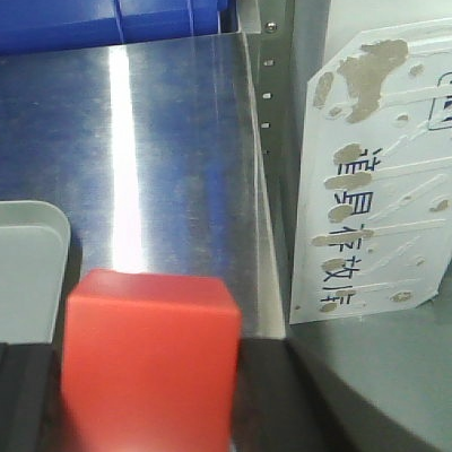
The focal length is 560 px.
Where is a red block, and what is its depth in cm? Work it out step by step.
Location: (150, 339)
Edges: (62, 365), (234, 378)
Apparent size = √((234 - 62)² + (378 - 365)²) = 172 px
Physical size ≈ 3.2 cm
Distance from the camera = focal length · physical size / apparent size = 560 · 3.2 / 172 = 10.4 cm
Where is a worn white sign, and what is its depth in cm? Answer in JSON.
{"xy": [405, 130], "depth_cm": 81.8}
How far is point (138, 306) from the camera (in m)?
0.101
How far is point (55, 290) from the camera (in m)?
0.328
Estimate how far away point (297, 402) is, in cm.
9.3
